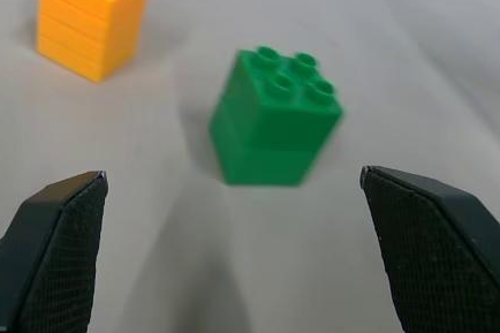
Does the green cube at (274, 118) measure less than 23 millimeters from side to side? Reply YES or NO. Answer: NO
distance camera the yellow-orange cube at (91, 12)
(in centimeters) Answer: About 16 centimeters from the camera.
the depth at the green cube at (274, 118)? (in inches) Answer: I'd say 6 inches.
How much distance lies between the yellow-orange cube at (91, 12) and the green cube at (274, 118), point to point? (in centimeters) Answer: Approximately 8 centimeters.
